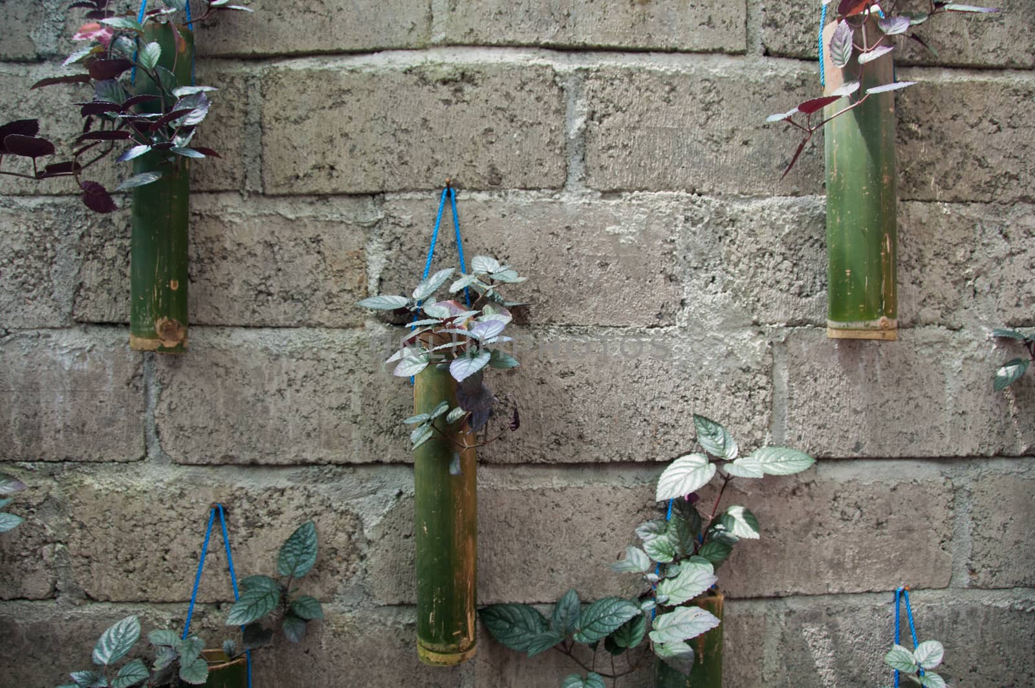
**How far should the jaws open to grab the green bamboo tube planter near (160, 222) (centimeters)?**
Approximately 6.7 centimeters

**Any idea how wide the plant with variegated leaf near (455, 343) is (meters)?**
Approximately 0.205 meters

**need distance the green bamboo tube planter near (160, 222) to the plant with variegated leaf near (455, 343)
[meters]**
Approximately 0.412 meters

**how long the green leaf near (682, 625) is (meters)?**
Approximately 0.085 meters

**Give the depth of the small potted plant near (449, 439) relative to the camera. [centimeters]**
Approximately 114.1 centimeters

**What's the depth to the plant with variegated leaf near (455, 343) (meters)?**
Approximately 1.115 meters

